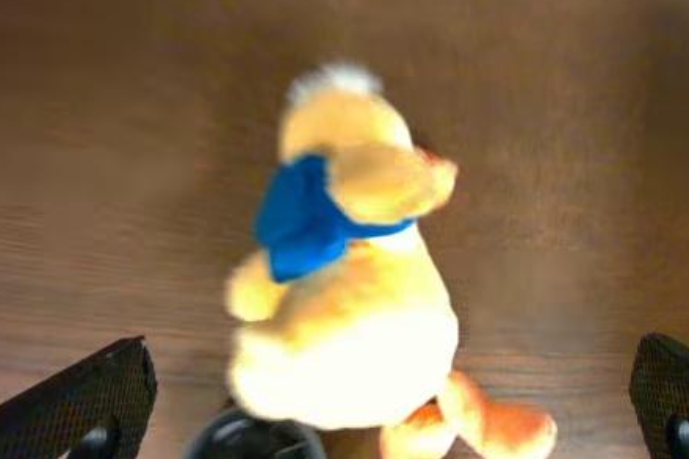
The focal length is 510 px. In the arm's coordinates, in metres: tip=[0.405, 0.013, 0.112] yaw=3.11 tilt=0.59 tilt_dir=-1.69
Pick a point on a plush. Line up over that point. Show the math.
Plush: at (337, 298)
Where the gripper would land: (381, 319)
Offset right in the picture ≈ -0.013 m
Offset up in the picture ≈ 0.007 m
Picture right, in the arm's axes = (cos(yaw), sin(yaw)) = (cos(3.11), sin(3.11)) = (-1.000, 0.032)
Picture up, in the arm's axes = (-sin(yaw), cos(yaw)) = (-0.032, -1.000)
Move = offset right · picture right + offset up · picture up = -0.013 · (-1.000, 0.032) + 0.007 · (-0.032, -1.000) = (0.013, -0.007) m
Target = tip + move = (0.405, 0.013) + (0.013, -0.007) = (0.418, 0.006) m
Distance to move = √(0.013² + (-0.007)²) = 0.015 m
Lined up before the move (within 0.02 m)? 0.015 < 0.02, so yes
